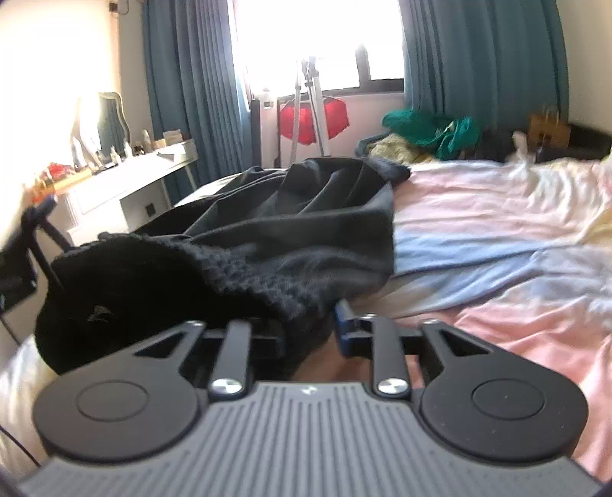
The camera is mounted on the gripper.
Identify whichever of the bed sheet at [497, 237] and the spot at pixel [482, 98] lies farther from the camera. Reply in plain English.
the spot at pixel [482, 98]
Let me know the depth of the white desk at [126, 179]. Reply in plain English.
I'd estimate 1.33 metres.
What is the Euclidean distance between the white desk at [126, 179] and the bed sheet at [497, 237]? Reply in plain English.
approx 1.66 metres
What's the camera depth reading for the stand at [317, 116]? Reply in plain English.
Looks like 1.31 metres.
